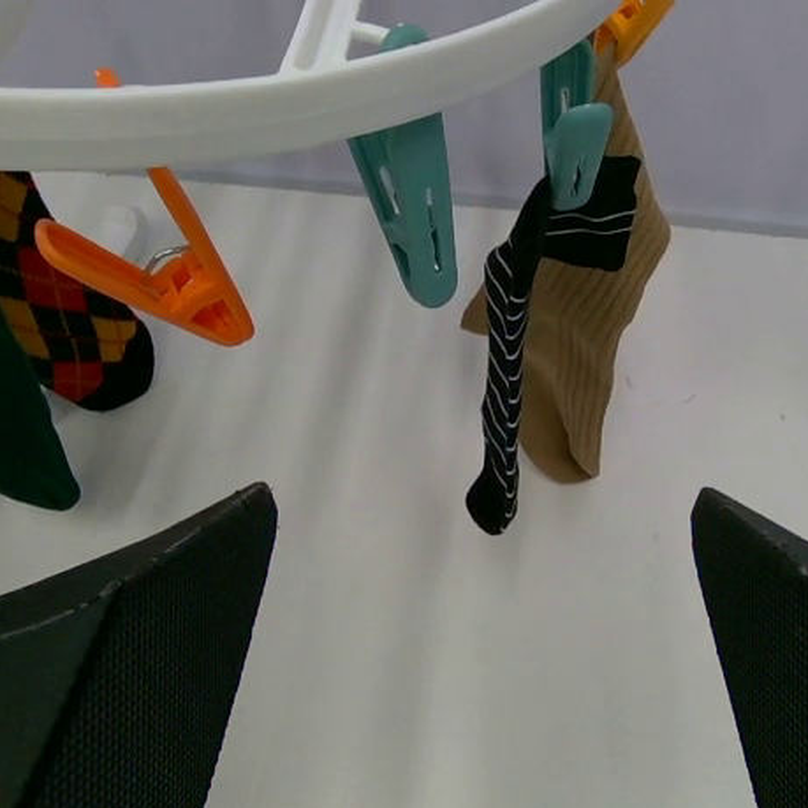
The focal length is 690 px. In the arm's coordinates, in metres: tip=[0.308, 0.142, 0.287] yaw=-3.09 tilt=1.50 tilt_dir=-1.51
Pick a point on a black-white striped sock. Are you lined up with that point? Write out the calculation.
Black-white striped sock: pixel (513, 263)
Where the gripper would land if it went straight down: (482, 747)
Error right in the picture ≈ 0.009 m
Error up in the picture ≈ 0.093 m
Picture right, in the arm's axes = (cos(yaw), sin(yaw)) = (cos(-3.09), sin(-3.09)) = (-0.999, -0.052)
Picture up, in the arm's axes = (-sin(yaw), cos(yaw)) = (0.052, -0.999)
Move = error right × picture right + error up × picture up = 0.009 × (-0.999, -0.052) + 0.093 × (0.052, -0.999) = (-0.004, -0.093) m
Goal = tip + move = (0.308, 0.142) + (-0.004, -0.093) = (0.304, 0.049) m
Length of the move = √((-0.004)² + (-0.093)²) = 0.093 m
Lined up (within 0.02 m)? 0.093 ≥ 0.02, so no
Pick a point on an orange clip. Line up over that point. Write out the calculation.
Orange clip: pixel (192, 294)
Where the gripper would land if it went straight down: (482, 747)
Error right in the picture ≈ -0.071 m
Error up in the picture ≈ 0.049 m
Picture right, in the arm's axes = (cos(yaw), sin(yaw)) = (cos(-3.09), sin(-3.09)) = (-0.999, -0.052)
Picture up, in the arm's axes = (-sin(yaw), cos(yaw)) = (0.052, -0.999)
Move = error right × picture right + error up × picture up = -0.071 × (-0.999, -0.052) + 0.049 × (0.052, -0.999) = (0.073, -0.045) m
Goal = tip + move = (0.308, 0.142) + (0.073, -0.045) = (0.381, 0.097) m
Length of the move = √(0.073² + (-0.045)²) = 0.086 m
Lined up before the move (within 0.02 m)? 0.086 ≥ 0.02, so no
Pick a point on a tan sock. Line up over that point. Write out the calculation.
Tan sock: pixel (583, 307)
Where the gripper would land if it went straight down: (482, 747)
Error right in the picture ≈ 0.043 m
Error up in the picture ≈ 0.145 m
Picture right, in the arm's axes = (cos(yaw), sin(yaw)) = (cos(-3.09), sin(-3.09)) = (-0.999, -0.052)
Picture up, in the arm's axes = (-sin(yaw), cos(yaw)) = (0.052, -0.999)
Move = error right × picture right + error up × picture up = 0.043 × (-0.999, -0.052) + 0.145 × (0.052, -0.999) = (-0.035, -0.147) m
Goal = tip + move = (0.308, 0.142) + (-0.035, -0.147) = (0.273, -0.005) m
Length of the move = √((-0.035)² + (-0.147)²) = 0.151 m
Lined up before the move (within 0.02 m)? 0.151 ≥ 0.02, so no
